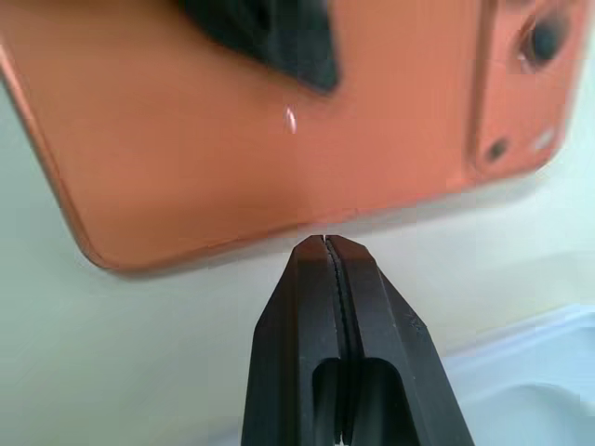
sensor-to-point x=117, y=291 distance: 111 mm.
point x=439, y=376 distance from viewpoint: 58 mm.
point x=401, y=216 distance from lens: 145 mm.
point x=403, y=309/point x=177, y=250 farther from lens: Point x=177, y=250.
